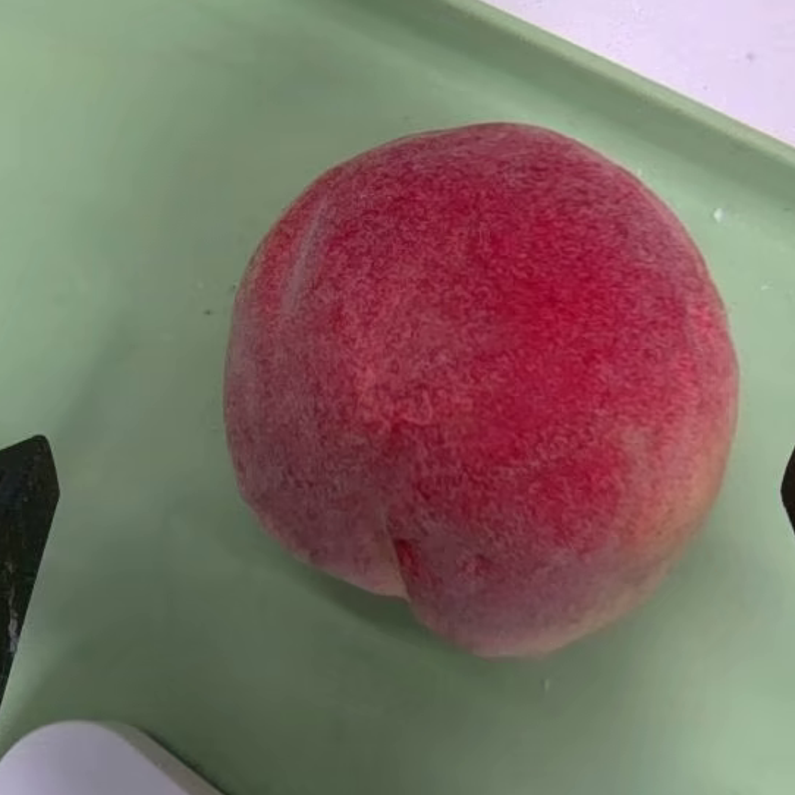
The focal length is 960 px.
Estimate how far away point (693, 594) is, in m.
0.169
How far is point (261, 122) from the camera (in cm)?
18.6
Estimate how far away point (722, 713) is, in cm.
16.6
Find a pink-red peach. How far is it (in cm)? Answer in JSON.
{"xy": [480, 374], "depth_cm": 10.7}
